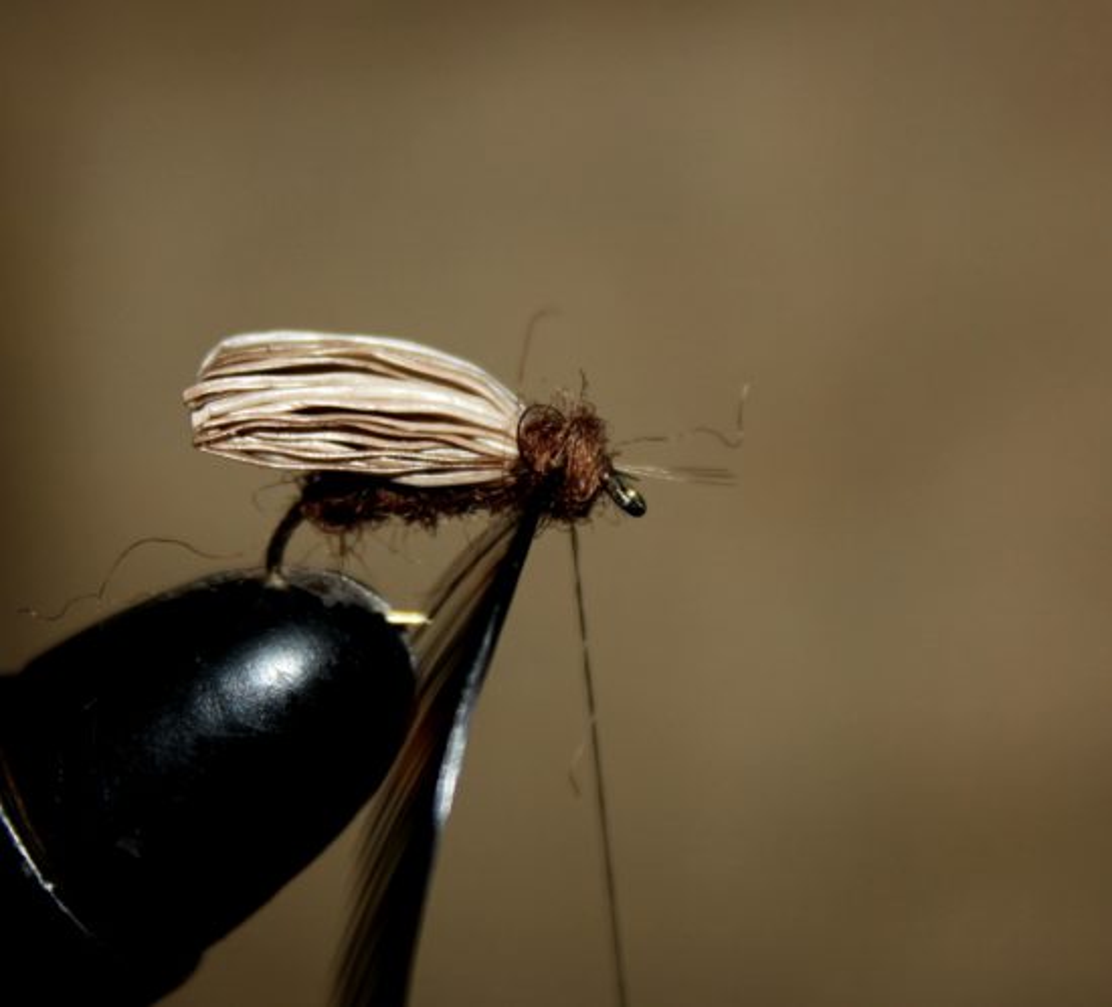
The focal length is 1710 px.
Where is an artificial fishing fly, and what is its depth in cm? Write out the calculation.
Location: (397, 433)
Edge pixels: (187, 393), (647, 470)
Size in pixels = √((647 - 187)² + (470 - 393)²) = 466 px
True size ≈ 1.5 cm
Depth = focal length × true size / size in pixels = 1710 × 1.5 / 466 = 5.5 cm
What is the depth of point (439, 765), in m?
0.051
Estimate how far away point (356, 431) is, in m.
0.053
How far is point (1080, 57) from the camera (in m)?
0.079
